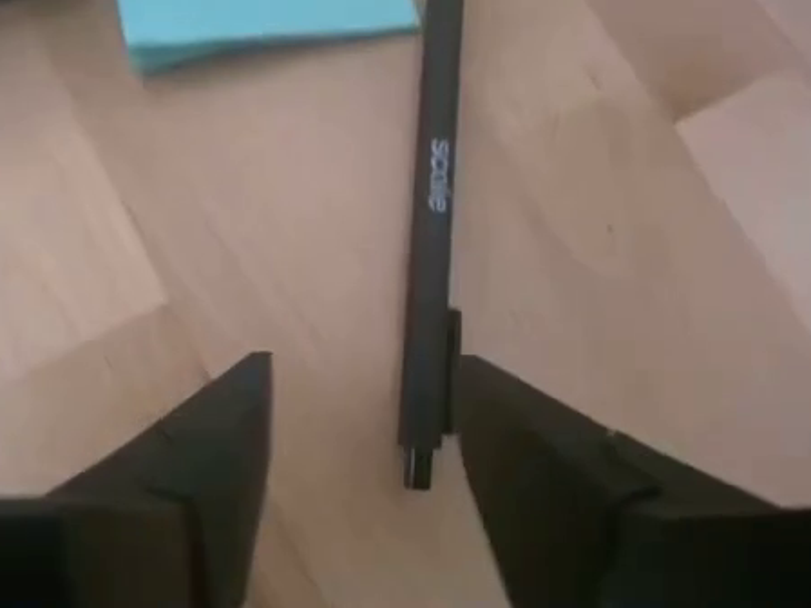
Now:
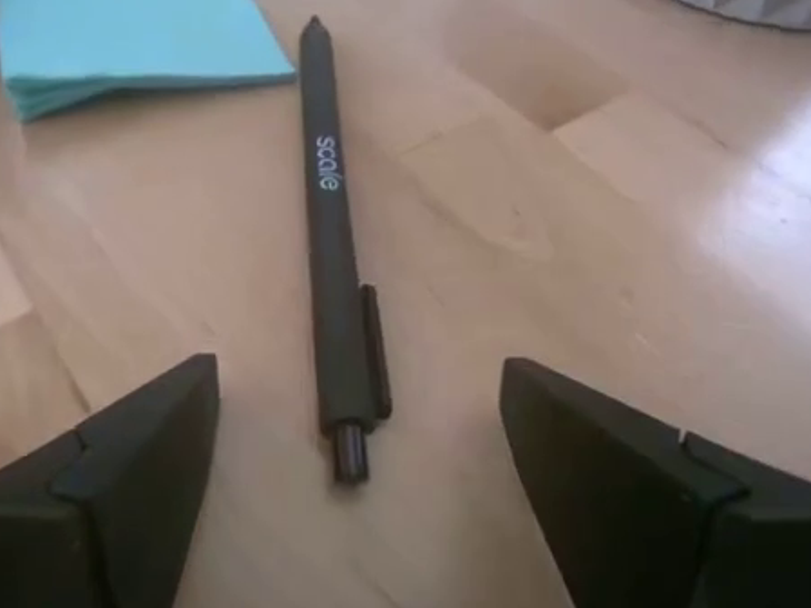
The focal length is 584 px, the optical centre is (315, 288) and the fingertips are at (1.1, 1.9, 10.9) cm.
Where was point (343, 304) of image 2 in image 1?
[430, 326]
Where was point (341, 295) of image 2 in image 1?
[430, 318]
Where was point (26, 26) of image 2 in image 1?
out of view
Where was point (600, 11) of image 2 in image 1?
out of view
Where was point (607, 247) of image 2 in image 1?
[686, 276]
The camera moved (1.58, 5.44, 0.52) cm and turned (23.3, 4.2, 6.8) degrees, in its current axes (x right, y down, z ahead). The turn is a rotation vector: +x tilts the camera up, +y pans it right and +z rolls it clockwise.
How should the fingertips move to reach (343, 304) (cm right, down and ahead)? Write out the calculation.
In image 1: (430, 326)
Lens distortion: small
Without the rotation = (430, 326) rotated by (-23.3, -4.2, -6.8) degrees = (415, 569)
Disparity in y = 569 − 304 = 265 px
Pixels from centre = 569 − 288 = 281 px
Depth = (focal length × move down − pixels from centre × move ahead) ÷ disparity = (584 × 5.44 − 281 × 0.52) ÷ 265 = (3176.96 − 146.12) ÷ 265 = 3030.84 ÷ 265 = 11.4 cm
Right of the camera = (x − centre x) × depth ÷ focal length = (343 − 315) × 11.4 ÷ 584 = 0.5 cm
Down from the camera = (y − centre y) × depth ÷ focal length = (304 − 288) × 11.4 ÷ 584 = 0.3 cm
Offset = (right, down, depth) − fingertips = (0.5, 0.3, 11.4) − (1.1, 1.9, 10.9) = (-0.6, -1.6, 0.5) cm
Between the fingers? maybe
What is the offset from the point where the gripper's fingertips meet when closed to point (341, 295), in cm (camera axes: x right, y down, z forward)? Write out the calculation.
In image 1: (430, 318)
Lens distortion: small
Without the rotation = (430, 318) rotated by (-23.3, -4.2, -6.8) degrees = (414, 560)
Disparity in y = 560 − 295 = 265 px
Pixels from centre = 560 − 288 = 272 px
Depth = (focal length × move down − pixels from centre × move ahead) ÷ disparity = (584 × 5.44 − 272 × 0.52) ÷ 265 = (3176.96 − 141.44) ÷ 265 = 3035.52 ÷ 265 = 11.5 cm
Right of the camera = (x − centre x) × depth ÷ focal length = (341 − 315) × 11.5 ÷ 584 = 0.5 cm
Down from the camera = (y − centre y) × depth ÷ focal length = (295 − 288) × 11.5 ÷ 584 = 0.1 cm
Offset = (right, down, depth) − fingertips = (0.5, 0.1, 11.5) − (1.1, 1.9, 10.9) = (-0.6, -1.8, 0.6) cm
Between the fingers? maybe
